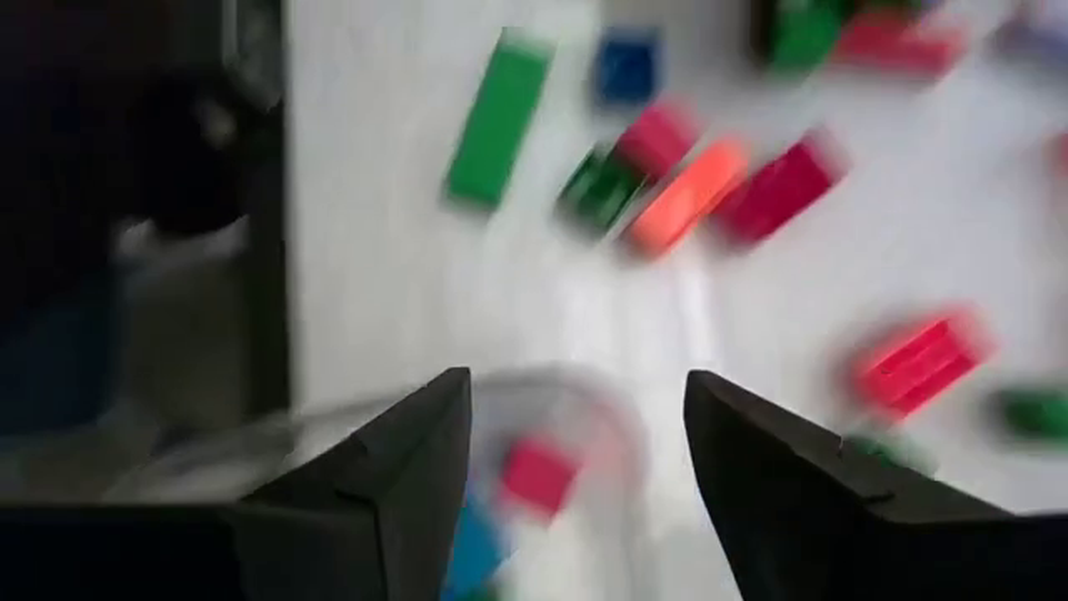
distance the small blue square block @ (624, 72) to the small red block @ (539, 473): 20.6 centimetres
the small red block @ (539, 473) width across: 3.0 centimetres
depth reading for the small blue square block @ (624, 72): 28.2 centimetres
